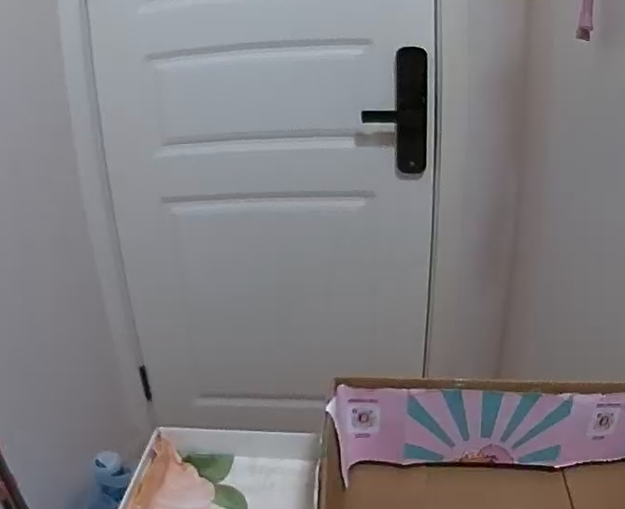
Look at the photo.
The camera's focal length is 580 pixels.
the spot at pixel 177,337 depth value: 143.6cm
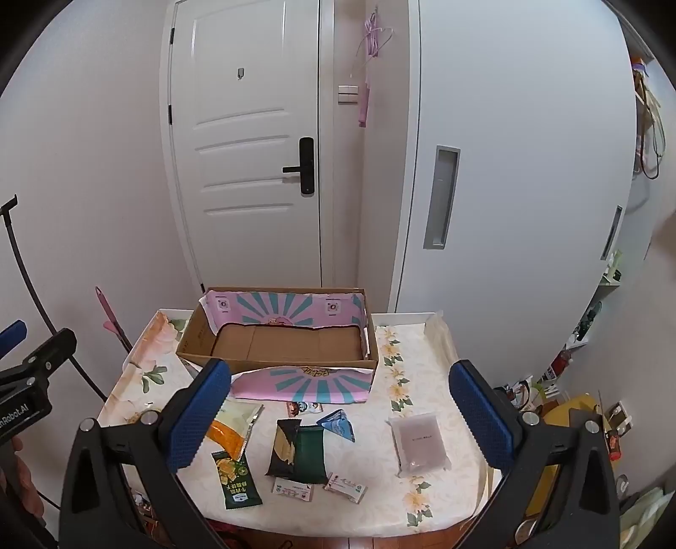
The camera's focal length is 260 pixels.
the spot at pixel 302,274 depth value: 142.0cm
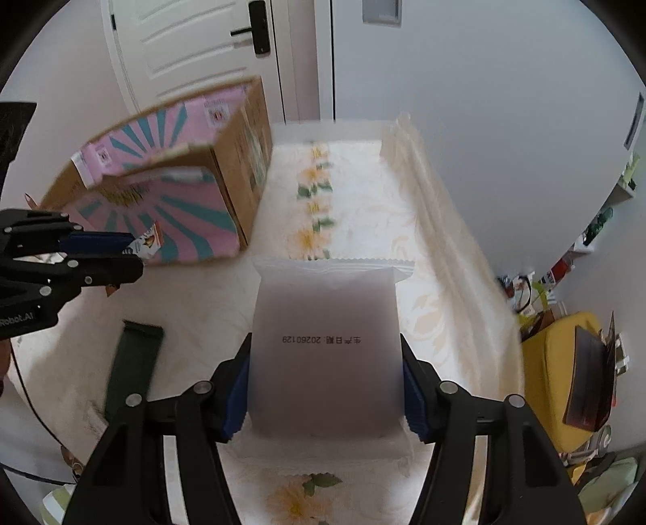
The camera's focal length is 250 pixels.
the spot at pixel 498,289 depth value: 12.0cm
